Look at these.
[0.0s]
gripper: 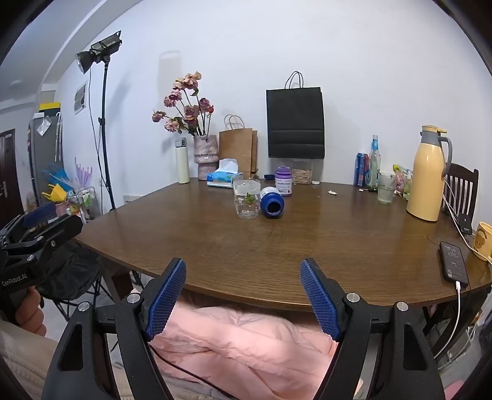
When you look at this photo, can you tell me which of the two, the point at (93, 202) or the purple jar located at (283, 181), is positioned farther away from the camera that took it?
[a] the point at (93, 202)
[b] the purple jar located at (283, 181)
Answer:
[a] the point at (93, 202)
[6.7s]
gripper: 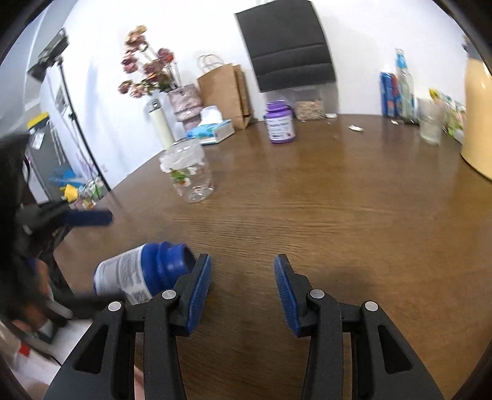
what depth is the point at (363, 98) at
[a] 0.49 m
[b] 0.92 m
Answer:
[a] 0.49 m
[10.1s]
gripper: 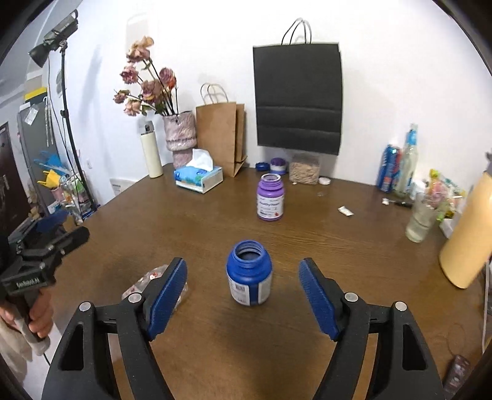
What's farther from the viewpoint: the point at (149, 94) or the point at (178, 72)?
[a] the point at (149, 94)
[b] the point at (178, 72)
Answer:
[b] the point at (178, 72)
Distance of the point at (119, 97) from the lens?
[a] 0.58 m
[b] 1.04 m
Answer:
[a] 0.58 m
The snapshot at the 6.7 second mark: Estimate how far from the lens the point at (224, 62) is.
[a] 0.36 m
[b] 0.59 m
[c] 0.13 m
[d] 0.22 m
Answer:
[b] 0.59 m
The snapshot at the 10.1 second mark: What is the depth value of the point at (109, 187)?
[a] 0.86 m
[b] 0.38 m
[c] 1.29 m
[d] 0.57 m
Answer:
[c] 1.29 m
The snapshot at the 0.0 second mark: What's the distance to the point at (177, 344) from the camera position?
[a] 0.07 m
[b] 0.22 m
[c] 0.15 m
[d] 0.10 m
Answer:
[b] 0.22 m
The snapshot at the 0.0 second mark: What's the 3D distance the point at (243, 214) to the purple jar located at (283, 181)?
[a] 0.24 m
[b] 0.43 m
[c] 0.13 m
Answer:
[a] 0.24 m
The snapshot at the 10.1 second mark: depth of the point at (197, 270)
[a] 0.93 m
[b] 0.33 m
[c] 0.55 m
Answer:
[b] 0.33 m
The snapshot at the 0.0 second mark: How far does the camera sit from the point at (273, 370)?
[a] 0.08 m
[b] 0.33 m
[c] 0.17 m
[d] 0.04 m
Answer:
[c] 0.17 m
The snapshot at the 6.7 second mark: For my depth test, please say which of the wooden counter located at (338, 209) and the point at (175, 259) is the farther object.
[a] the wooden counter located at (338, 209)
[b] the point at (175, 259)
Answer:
[a] the wooden counter located at (338, 209)
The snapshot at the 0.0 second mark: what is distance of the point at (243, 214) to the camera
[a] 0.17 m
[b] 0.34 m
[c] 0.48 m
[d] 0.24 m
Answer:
[c] 0.48 m
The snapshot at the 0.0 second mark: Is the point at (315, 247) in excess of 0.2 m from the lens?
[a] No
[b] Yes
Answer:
[b] Yes
